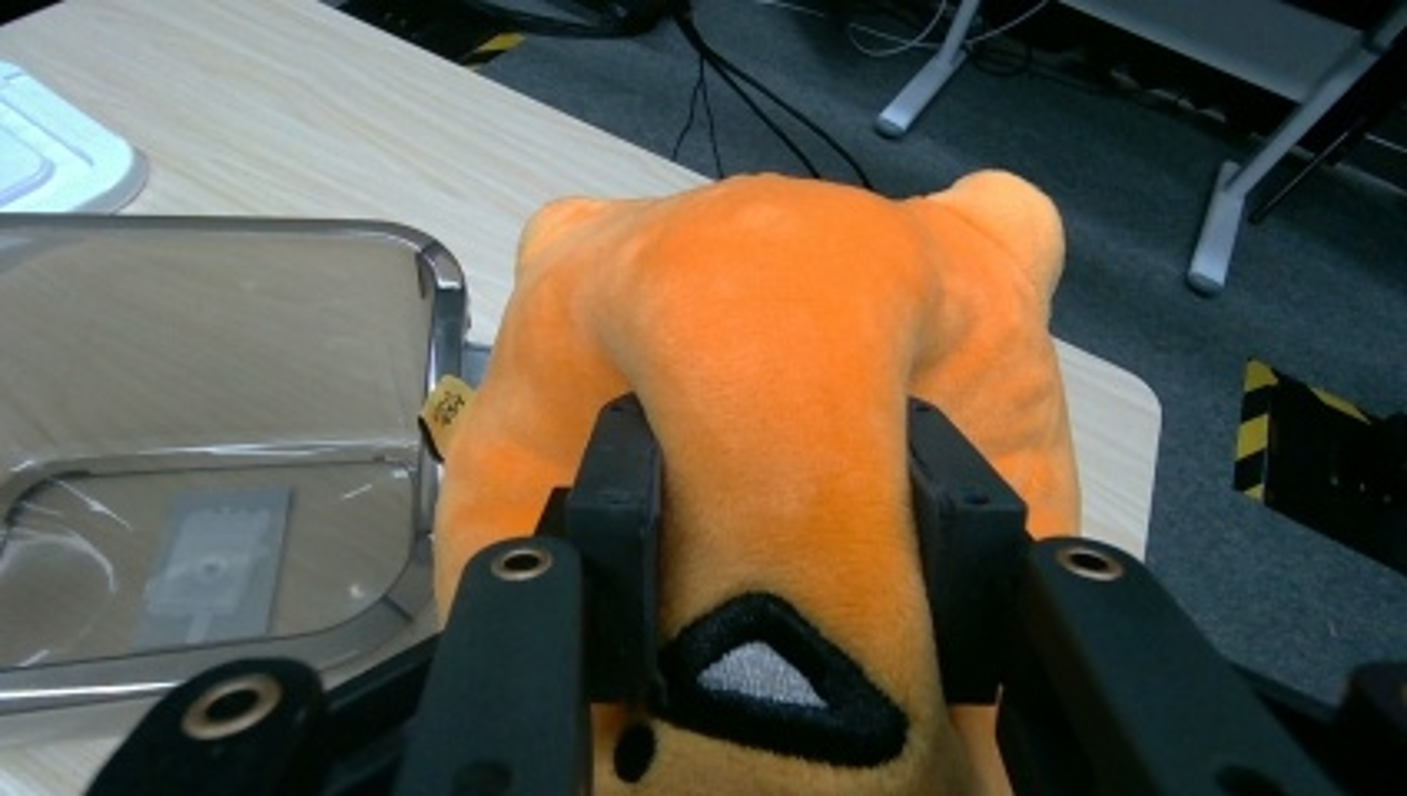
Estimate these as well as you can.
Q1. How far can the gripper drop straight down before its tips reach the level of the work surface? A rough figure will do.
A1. 24 centimeters.

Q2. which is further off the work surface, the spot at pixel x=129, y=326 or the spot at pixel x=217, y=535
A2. The spot at pixel x=129, y=326.

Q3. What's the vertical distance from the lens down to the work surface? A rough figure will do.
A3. 33 centimeters.

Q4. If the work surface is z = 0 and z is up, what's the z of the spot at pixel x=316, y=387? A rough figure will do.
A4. 4 centimeters.

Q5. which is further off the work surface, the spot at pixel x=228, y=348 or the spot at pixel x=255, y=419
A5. The spot at pixel x=228, y=348.

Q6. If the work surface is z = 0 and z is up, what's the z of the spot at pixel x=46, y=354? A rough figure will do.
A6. 6 centimeters.

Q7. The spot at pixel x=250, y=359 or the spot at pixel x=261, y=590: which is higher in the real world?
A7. The spot at pixel x=250, y=359.

